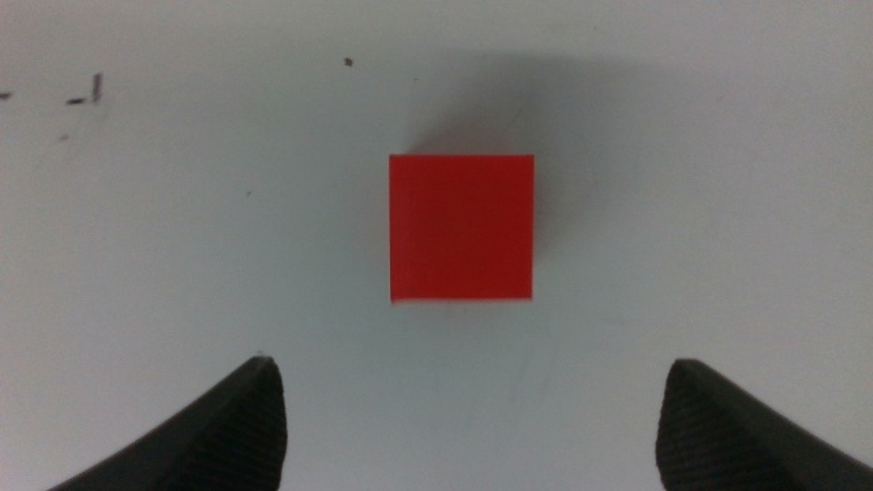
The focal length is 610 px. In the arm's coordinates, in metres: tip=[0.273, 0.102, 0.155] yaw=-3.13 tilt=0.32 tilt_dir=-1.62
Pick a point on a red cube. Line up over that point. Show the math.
Red cube: at (461, 195)
Where the gripper would land: (443, 313)
Error right in the picture ≈ 0.005 m
Error up in the picture ≈ 0.047 m
Picture right, in the arm's axes = (cos(yaw), sin(yaw)) = (cos(-3.13), sin(-3.13)) = (-1.000, -0.012)
Picture up, in the arm's axes = (-sin(yaw), cos(yaw)) = (0.012, -1.000)
Move = error right × picture right + error up × picture up = 0.005 × (-1.000, -0.012) + 0.047 × (0.012, -1.000) = (-0.004, -0.047) m
Target = tip + move = (0.273, 0.102) + (-0.004, -0.047) = (0.269, 0.055) m
Distance to move = √((-0.004)² + (-0.047)²) = 0.047 m
Lined up before the move (within 0.02 m)? 0.047 ≥ 0.02, so no
